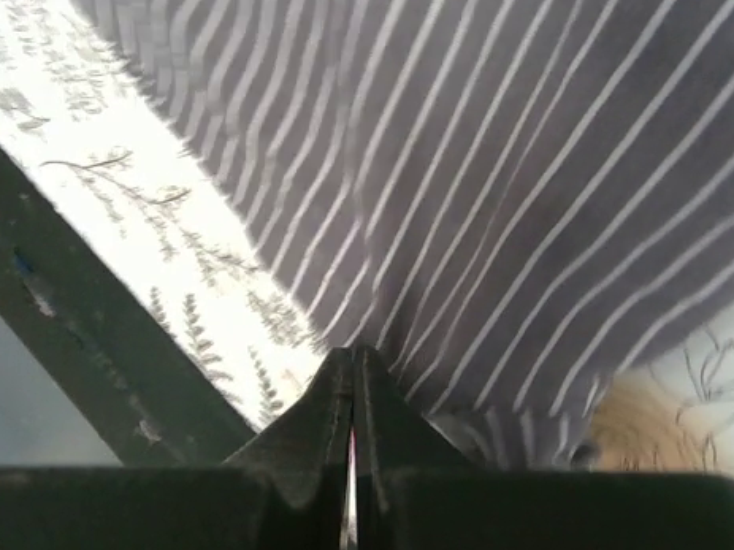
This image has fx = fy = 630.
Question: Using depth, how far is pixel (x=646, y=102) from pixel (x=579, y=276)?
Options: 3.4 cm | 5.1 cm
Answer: 3.4 cm

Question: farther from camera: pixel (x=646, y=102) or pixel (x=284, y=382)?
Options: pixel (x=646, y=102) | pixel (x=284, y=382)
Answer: pixel (x=284, y=382)

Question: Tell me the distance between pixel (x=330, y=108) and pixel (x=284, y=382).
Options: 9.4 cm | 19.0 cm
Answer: 9.4 cm

